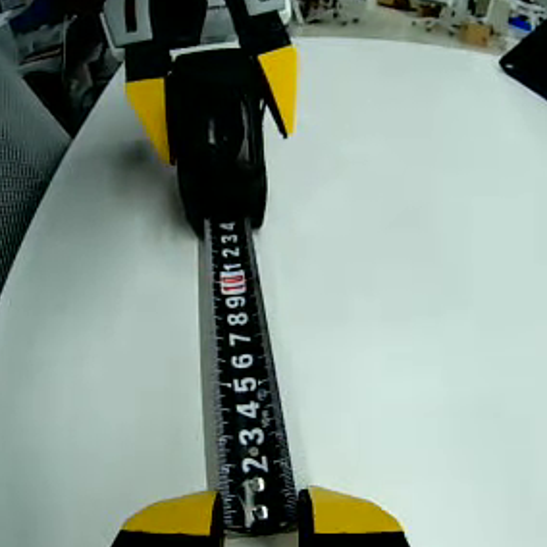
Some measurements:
- 1.3 inches of clearance, enough for the tape measure at pixel (255, 486)?
A: Yes B: No
- A: Yes
